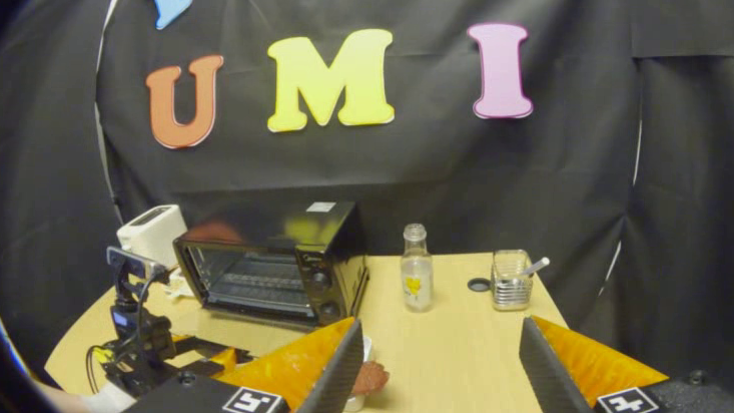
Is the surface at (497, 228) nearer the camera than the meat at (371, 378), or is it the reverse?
the meat at (371, 378)
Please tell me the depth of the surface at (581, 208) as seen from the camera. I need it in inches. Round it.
roughly 30in
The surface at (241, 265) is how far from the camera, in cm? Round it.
roughly 69cm
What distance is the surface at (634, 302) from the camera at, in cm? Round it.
roughly 68cm
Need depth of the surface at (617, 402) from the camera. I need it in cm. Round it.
roughly 5cm
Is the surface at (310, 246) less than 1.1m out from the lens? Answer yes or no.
yes
